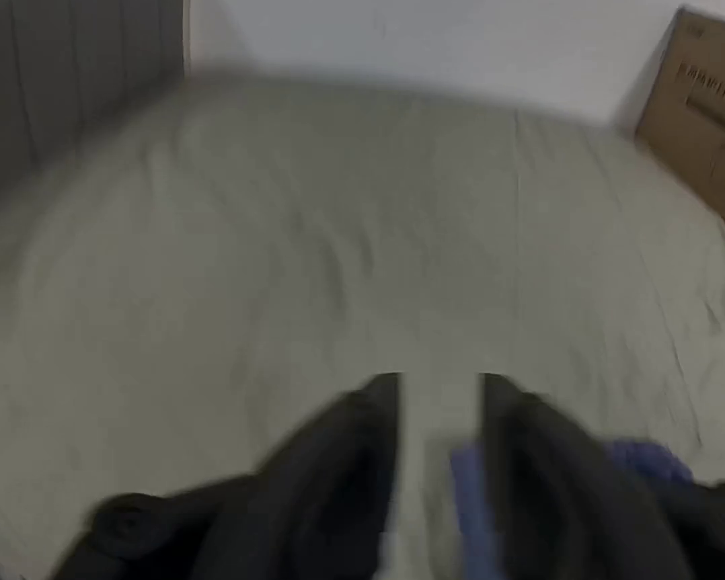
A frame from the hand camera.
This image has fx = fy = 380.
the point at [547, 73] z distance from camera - 90.9 cm
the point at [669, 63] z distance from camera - 76.4 cm
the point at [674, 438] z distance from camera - 28.6 cm
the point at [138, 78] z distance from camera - 74.0 cm
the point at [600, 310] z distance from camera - 40.7 cm
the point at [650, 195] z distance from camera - 64.4 cm
